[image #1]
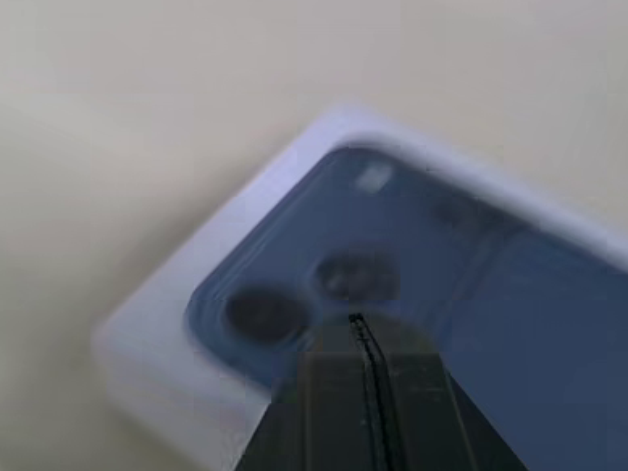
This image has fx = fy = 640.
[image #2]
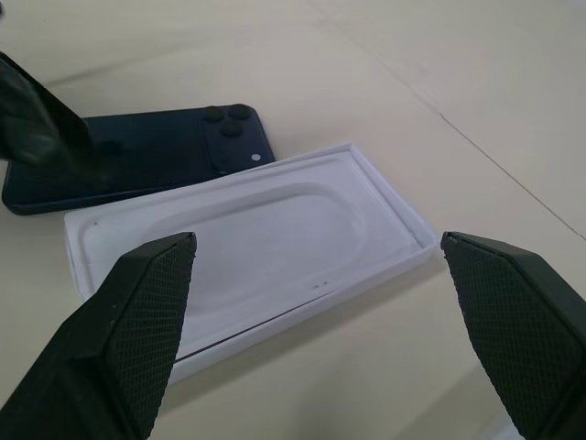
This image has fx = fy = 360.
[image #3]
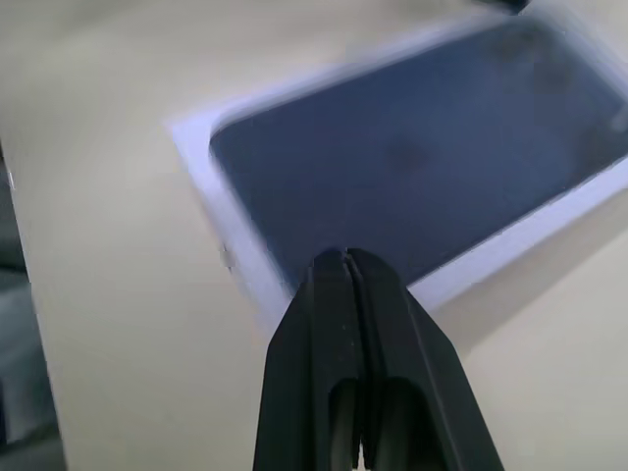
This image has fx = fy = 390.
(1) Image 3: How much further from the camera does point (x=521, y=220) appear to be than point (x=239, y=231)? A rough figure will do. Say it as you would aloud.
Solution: two centimetres
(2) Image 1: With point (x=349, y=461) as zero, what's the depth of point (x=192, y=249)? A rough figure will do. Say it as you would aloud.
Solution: seven centimetres
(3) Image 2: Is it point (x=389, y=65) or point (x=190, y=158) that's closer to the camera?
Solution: point (x=190, y=158)
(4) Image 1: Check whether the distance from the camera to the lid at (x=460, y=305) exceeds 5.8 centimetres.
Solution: yes
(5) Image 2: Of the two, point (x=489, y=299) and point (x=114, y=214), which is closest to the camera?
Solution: point (x=489, y=299)
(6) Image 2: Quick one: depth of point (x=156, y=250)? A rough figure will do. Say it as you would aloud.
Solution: eight centimetres
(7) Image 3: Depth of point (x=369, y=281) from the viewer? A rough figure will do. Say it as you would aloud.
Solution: seven centimetres
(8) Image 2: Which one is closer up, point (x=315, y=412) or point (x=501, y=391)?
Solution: point (x=501, y=391)
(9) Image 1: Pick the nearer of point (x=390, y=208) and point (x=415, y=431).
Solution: point (x=415, y=431)
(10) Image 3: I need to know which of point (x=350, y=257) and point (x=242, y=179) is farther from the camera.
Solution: point (x=242, y=179)
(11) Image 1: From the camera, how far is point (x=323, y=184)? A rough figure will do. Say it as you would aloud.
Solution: fifteen centimetres
